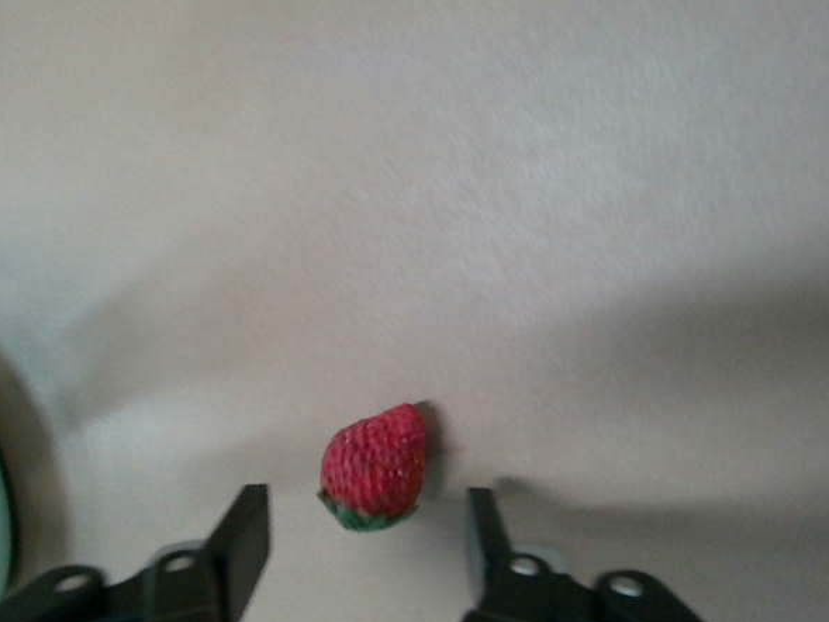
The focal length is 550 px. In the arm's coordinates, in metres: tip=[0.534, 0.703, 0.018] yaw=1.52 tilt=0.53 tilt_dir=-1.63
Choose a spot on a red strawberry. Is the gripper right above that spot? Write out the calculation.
Red strawberry: pixel (372, 462)
Going straight down, the gripper lands at: (370, 514)
Gap right in the image ≈ 0.004 m
Gap up in the image ≈ 0.018 m
Image right, in the arm's axes = (cos(yaw), sin(yaw)) = (cos(1.52), sin(1.52)) = (0.051, 0.999)
Image up, in the arm's axes = (-sin(yaw), cos(yaw)) = (-0.999, 0.051)
Move = gap right · image right + gap up · image up = 0.004 · (0.051, 0.999) + 0.018 · (-0.999, 0.051) = (-0.018, 0.005) m
Goal = tip + move = (0.534, 0.703) + (-0.018, 0.005) = (0.516, 0.708) m
Distance to move = √((-0.018)² + 0.005²) = 0.019 m
Lined up (within 0.02 m)? 0.019 < 0.02, so yes
